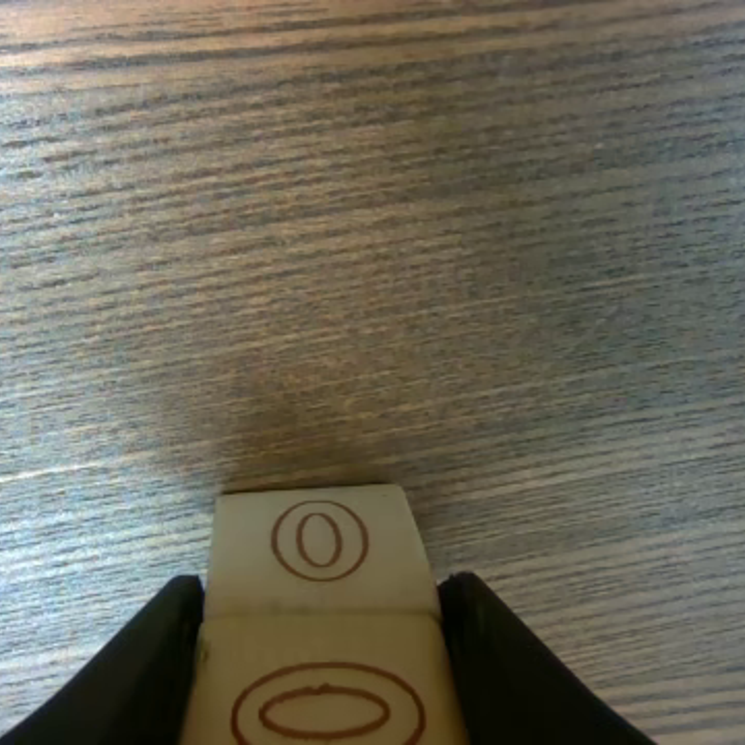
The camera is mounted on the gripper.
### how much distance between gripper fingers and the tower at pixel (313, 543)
I'd put it at 1.0 centimeters.

